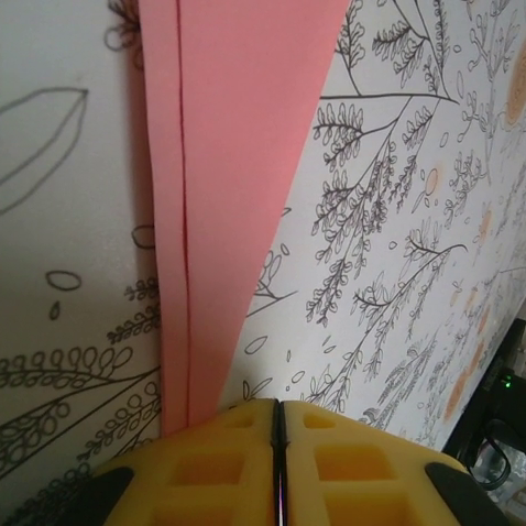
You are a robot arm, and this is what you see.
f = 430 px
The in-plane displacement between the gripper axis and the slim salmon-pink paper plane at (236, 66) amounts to 0.7 centimetres to the left and 7.0 centimetres up.
